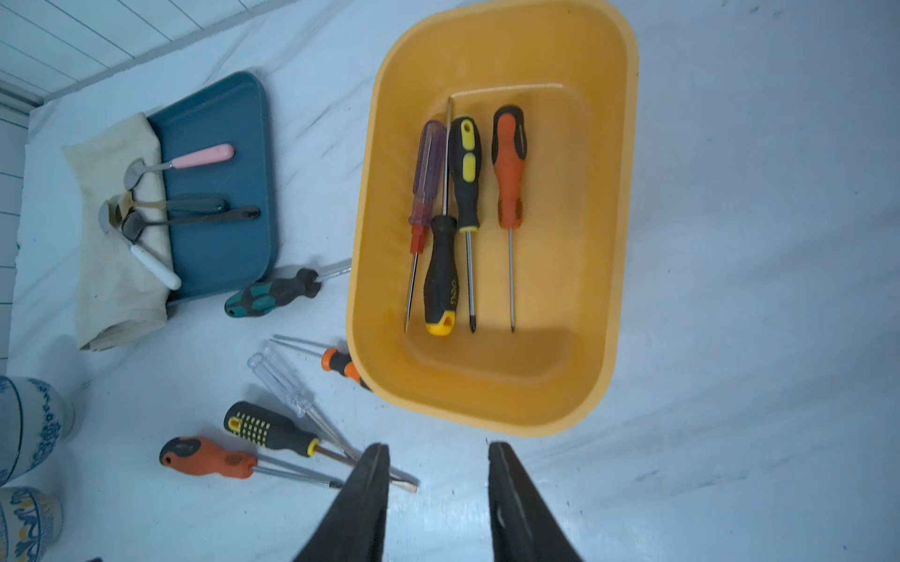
**If the orange screwdriver seen at <192, 455> is handed over to where the orange-and-black-handled screwdriver seen at <511, 143> sits, which way does it travel in the image, right or left?
[1] right
[2] left**
1

**Shifting my gaze from the orange-and-black-handled screwdriver seen at <511, 143> to the orange screwdriver seen at <192, 455> in this shot, do my eyes move left or right?
[1] right
[2] left**
2

